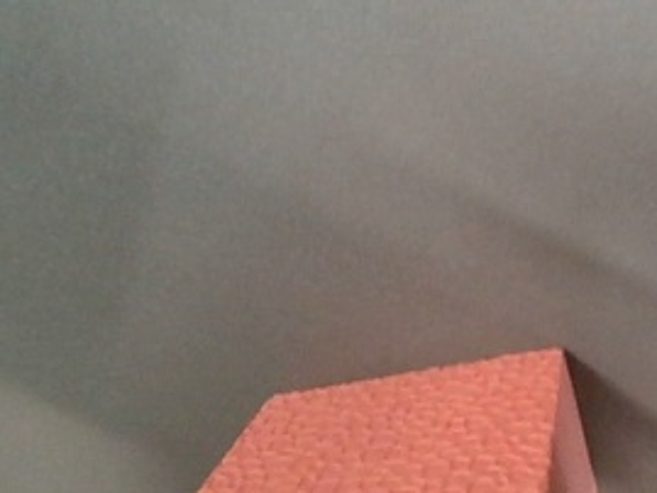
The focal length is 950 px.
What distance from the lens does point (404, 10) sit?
165 millimetres

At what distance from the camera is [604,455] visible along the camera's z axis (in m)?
0.177

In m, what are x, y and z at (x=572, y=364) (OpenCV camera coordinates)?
(0.046, 0.022, 0.174)

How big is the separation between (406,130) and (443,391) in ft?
0.156

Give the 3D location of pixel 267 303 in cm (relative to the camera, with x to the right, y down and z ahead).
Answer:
(-1.1, 1.1, 18.9)

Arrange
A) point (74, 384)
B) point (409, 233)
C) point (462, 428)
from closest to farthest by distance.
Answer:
point (462, 428) < point (409, 233) < point (74, 384)

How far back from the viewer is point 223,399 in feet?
0.648

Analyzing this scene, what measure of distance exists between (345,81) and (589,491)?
3.47 inches

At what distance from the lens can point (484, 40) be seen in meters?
0.162

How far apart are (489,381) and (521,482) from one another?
35 millimetres

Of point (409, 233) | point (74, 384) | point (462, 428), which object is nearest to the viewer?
point (462, 428)

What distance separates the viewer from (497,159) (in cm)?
16.7

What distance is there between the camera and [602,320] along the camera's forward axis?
0.170 m

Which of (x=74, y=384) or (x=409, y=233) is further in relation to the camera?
(x=74, y=384)

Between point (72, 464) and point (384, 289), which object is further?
point (72, 464)

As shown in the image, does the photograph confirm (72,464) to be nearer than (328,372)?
No

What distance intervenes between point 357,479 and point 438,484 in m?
0.014

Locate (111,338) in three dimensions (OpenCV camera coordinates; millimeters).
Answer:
(-43, 18, 201)

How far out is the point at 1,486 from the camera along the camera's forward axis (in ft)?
0.720

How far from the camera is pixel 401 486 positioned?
0.144 metres

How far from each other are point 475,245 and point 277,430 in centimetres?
4.9

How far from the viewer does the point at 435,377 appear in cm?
17.9

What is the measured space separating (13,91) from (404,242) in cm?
8.0
